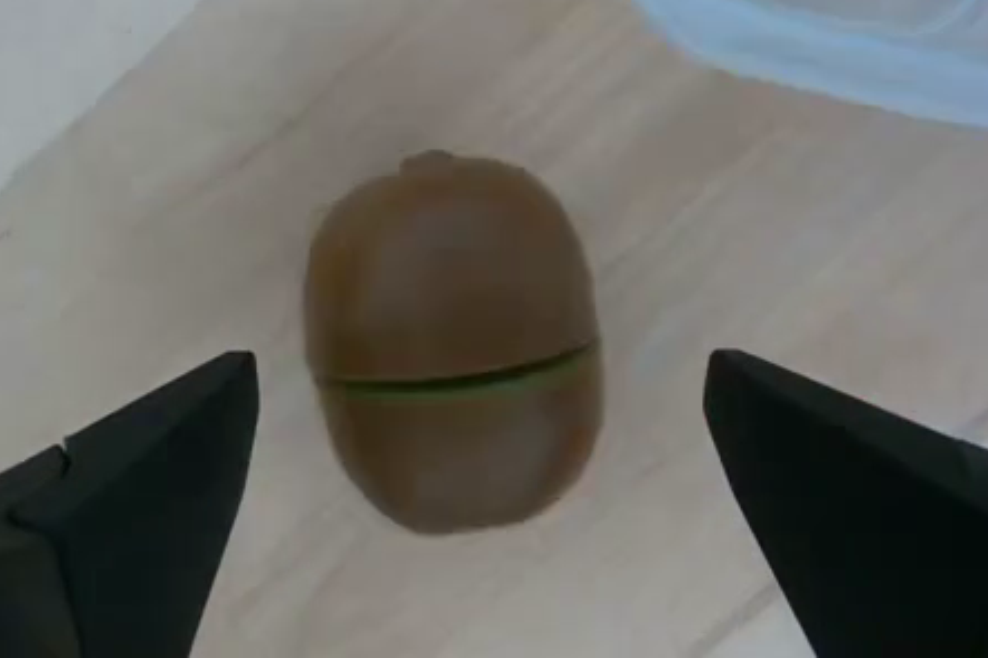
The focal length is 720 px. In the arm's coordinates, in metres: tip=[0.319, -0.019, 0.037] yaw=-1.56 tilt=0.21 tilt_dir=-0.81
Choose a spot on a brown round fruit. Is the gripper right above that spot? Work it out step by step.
Brown round fruit: pixel (453, 373)
Where the gripper would land: (487, 385)
Offset right in the picture ≈ -0.005 m
Offset up in the picture ≈ 0.002 m
Picture right, in the arm's axes = (cos(yaw), sin(yaw)) = (cos(-1.56), sin(-1.56)) = (0.011, -1.000)
Picture up, in the arm's axes = (-sin(yaw), cos(yaw)) = (1.000, 0.011)
Move = offset right × picture right + offset up × picture up = -0.005 × (0.011, -1.000) + 0.002 × (1.000, 0.011) = (0.002, 0.005) m
New position = tip + move = (0.319, -0.019) + (0.002, 0.005) = (0.321, -0.014) m
Distance to move = √(0.002² + 0.005²) = 0.005 m
Lined up (within 0.02 m)? 0.005 < 0.02, so yes
